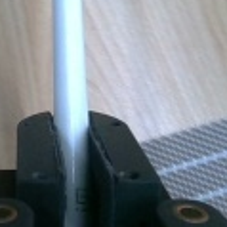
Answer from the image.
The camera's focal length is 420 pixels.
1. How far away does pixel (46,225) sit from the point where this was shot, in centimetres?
I'd estimate 7.6 centimetres.
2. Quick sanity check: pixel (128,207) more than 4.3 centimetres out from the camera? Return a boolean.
true
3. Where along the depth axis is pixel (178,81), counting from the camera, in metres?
0.166 metres from the camera.
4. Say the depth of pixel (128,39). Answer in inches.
About 6.5 inches from the camera.
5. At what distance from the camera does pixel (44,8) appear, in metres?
It's 0.162 metres away.
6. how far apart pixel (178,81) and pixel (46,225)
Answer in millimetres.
About 103 millimetres, straight-line.
